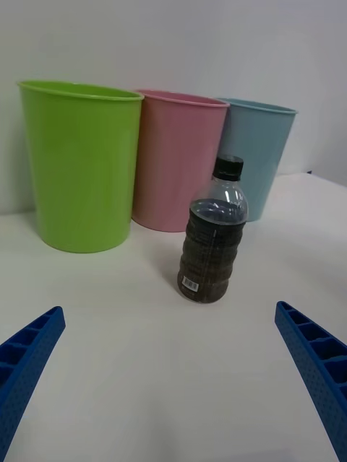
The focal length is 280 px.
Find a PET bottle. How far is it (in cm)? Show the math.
Pixel: (211, 238)
Opposite edges: (193, 300), (235, 157)
Span in pixels = √((235 - 193)² + (300 - 157)²) = 149 px
Actual span ≈ 18.5 cm
Distance = focal length × actual span / span in pixels = 280 × 18.5 / 149 = 34.8 cm
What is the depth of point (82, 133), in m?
0.343
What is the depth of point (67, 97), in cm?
31.9
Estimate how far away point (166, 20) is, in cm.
48.9
